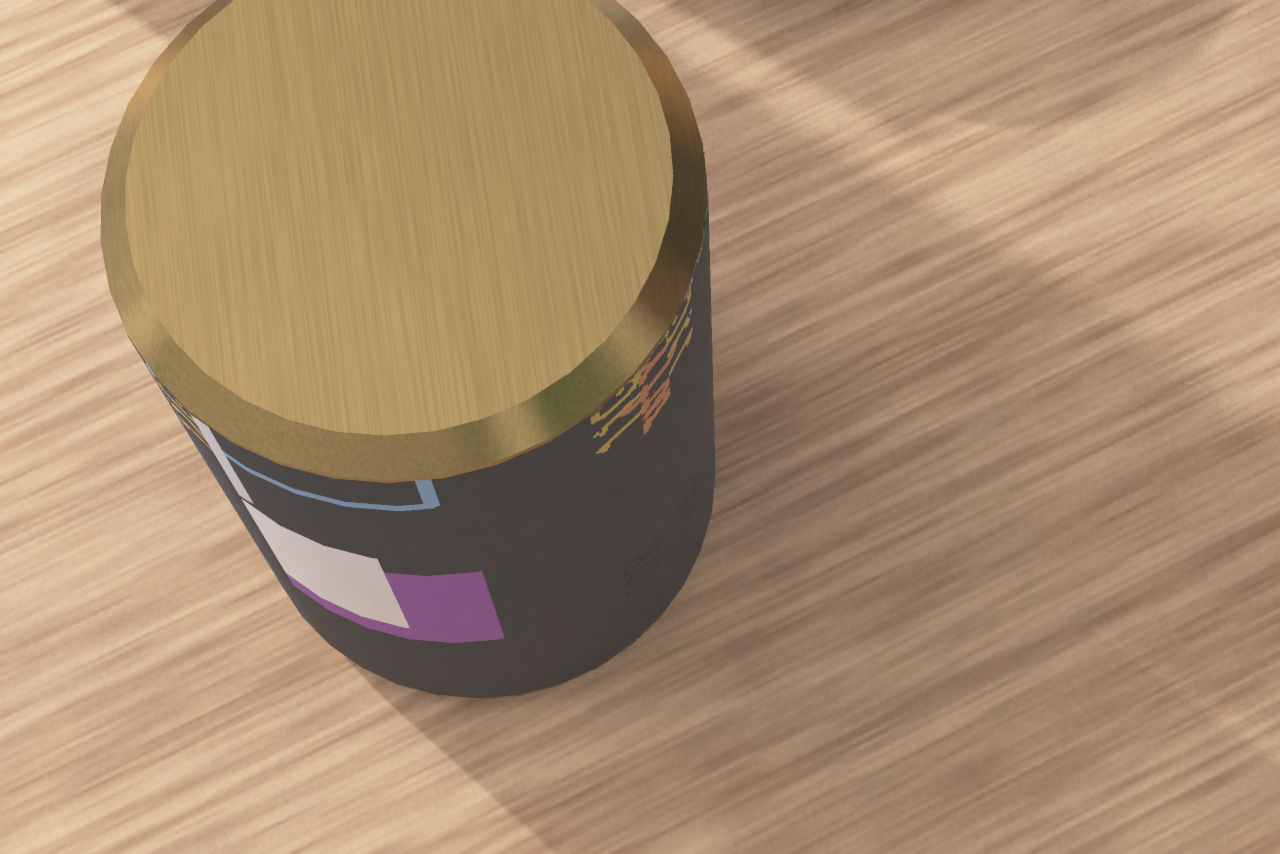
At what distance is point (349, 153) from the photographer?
0.28 metres

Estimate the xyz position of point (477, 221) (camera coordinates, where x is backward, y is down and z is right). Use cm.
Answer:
(-27.8, -2.4, -1.9)

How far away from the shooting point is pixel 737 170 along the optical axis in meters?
0.40

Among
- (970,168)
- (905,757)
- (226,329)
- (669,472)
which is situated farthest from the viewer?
(970,168)

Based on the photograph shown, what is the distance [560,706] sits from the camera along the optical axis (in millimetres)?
370

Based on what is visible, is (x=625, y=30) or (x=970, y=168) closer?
(x=625, y=30)

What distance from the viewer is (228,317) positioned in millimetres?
275

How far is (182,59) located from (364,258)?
0.04m

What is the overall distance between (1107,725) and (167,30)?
202 mm

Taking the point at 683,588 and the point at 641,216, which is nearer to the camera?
the point at 641,216

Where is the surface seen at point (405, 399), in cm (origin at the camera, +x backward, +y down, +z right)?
(-27.1, -0.3, -2.7)

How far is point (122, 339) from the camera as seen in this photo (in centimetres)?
39.6

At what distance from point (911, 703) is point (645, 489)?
3.06 inches

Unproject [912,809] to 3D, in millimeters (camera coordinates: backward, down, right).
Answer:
(-362, 59, 42)

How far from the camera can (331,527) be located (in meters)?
0.29

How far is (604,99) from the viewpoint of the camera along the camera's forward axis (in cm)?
28.4

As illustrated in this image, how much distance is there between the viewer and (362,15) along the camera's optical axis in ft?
0.95

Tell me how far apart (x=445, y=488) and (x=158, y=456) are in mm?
126

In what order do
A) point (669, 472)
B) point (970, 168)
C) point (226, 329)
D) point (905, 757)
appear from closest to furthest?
point (226, 329) < point (669, 472) < point (905, 757) < point (970, 168)

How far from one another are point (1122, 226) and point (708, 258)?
12.3 cm

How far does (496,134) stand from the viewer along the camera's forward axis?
28.3 centimetres

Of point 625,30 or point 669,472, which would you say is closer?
point 625,30
